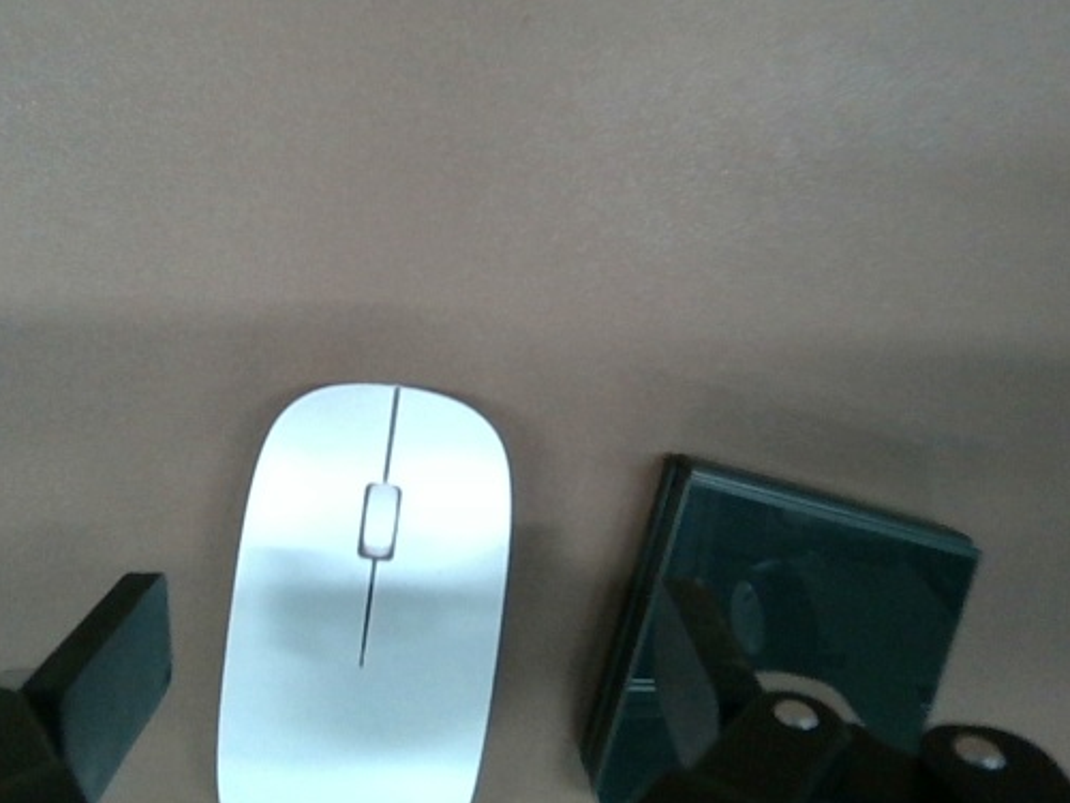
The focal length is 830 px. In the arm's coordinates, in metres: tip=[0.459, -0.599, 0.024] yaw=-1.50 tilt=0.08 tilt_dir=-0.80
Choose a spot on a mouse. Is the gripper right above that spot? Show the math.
Mouse: at (375, 542)
Where the gripper would land: (412, 617)
Error right in the picture ≈ -0.008 m
Error up in the picture ≈ 0.016 m
Picture right, in the arm's axes = (cos(yaw), sin(yaw)) = (cos(-1.50), sin(-1.50)) = (0.071, -0.997)
Picture up, in the arm's axes = (-sin(yaw), cos(yaw)) = (0.997, 0.071)
Move = error right * picture right + error up * picture up = -0.008 * (0.071, -0.997) + 0.016 * (0.997, 0.071) = (0.015, 0.009) m
Target = tip + move = (0.459, -0.599) + (0.015, 0.009) = (0.474, -0.590) m
Distance to move = sqrt(0.015^2 + 0.009^2) = 0.017 m
Lined up (within 0.02 m)? 0.017 < 0.02, so yes
